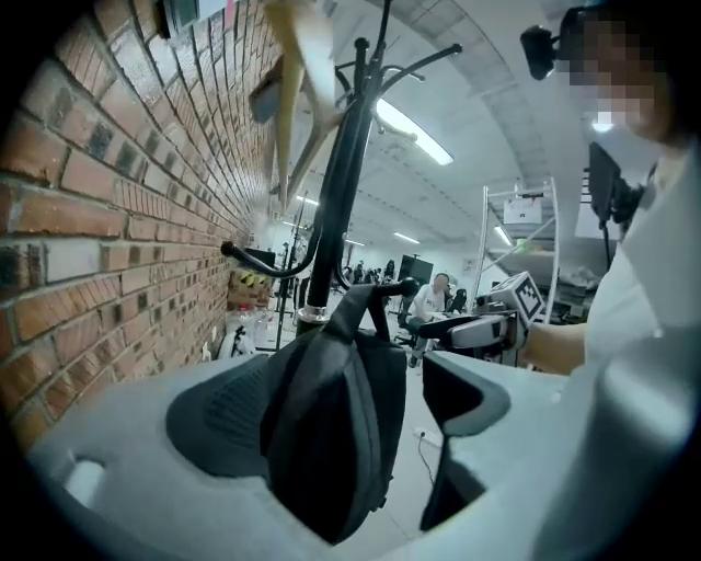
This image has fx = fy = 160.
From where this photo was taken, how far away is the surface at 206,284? About 74.9 cm.
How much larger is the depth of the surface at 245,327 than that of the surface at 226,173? About 74.6 cm.
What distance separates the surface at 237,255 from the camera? About 19.4 cm.
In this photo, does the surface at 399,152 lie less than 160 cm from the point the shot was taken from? No.
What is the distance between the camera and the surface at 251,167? About 104.6 cm.
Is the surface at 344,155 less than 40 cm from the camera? Yes.
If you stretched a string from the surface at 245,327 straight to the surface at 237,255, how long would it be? About 153.9 cm.
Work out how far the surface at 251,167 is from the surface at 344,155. About 133.0 cm.
